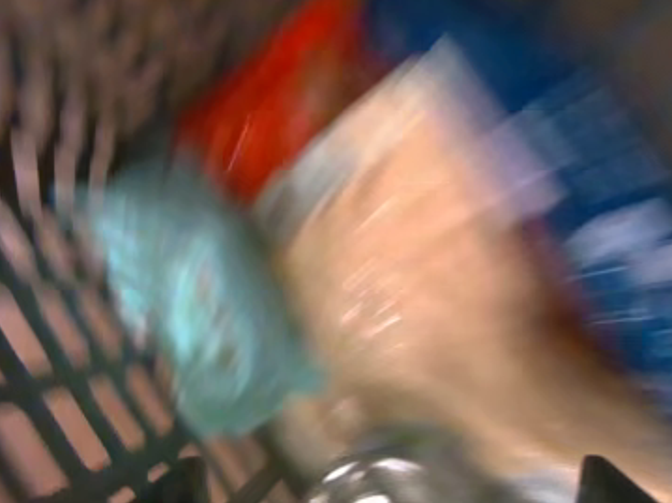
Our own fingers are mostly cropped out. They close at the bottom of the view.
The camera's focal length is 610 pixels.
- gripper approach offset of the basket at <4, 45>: 0.135 metres
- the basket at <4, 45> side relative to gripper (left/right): left
